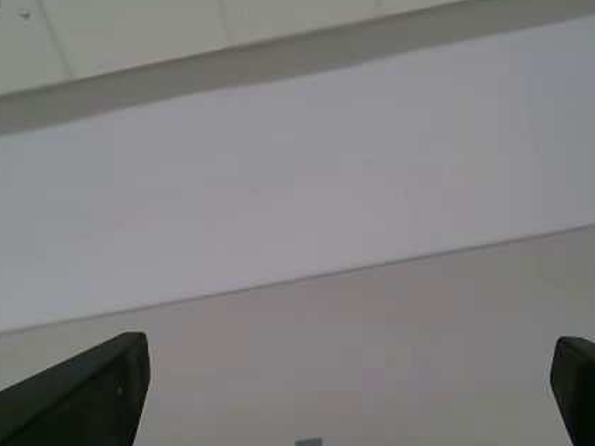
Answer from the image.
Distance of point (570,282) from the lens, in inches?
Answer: Depth: 23.5 in.
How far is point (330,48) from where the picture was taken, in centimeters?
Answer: Around 52.2 cm.
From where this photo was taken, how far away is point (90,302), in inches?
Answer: It's roughly 26.7 in from the lens.
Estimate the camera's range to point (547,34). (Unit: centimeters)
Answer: That's 52.9 cm.
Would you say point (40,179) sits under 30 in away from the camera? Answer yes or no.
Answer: yes
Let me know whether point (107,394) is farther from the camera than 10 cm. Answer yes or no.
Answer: no
